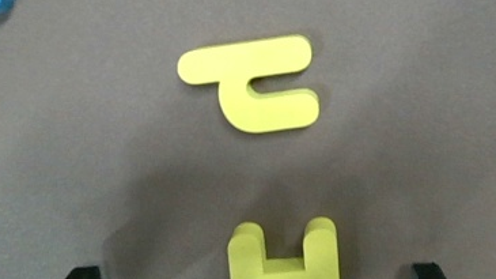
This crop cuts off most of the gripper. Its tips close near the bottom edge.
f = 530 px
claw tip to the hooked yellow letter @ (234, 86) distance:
6.6cm
